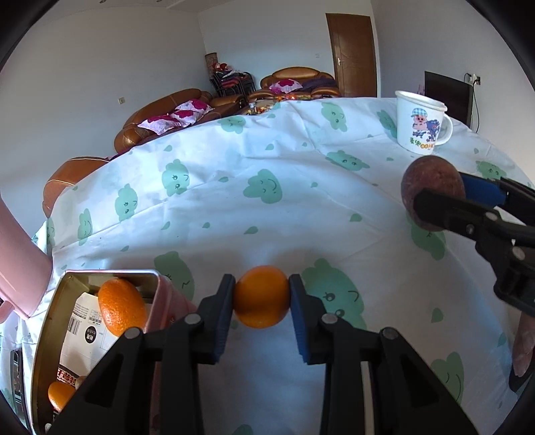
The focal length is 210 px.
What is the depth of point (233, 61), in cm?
317.9
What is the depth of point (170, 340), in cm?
6.3
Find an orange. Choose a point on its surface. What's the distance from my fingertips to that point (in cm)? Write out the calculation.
Where the fingertips would meet: at (261, 282), depth ~ 13.1 cm
Orange: at (260, 302), depth ~ 10.3 cm
Ahead = object depth - fingertip depth = 10.3 - 13.1 = -2.8 cm
Right of the fingertips ~ 0.0 cm
Down from the fingertips ~ 0.4 cm
Total distance = sqrt(ahead**2 + right**2 + down**2) = sqrt((-2.8)**2 + 0.0**2 + 0.4**2) = 2.8 cm
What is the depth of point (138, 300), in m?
0.12
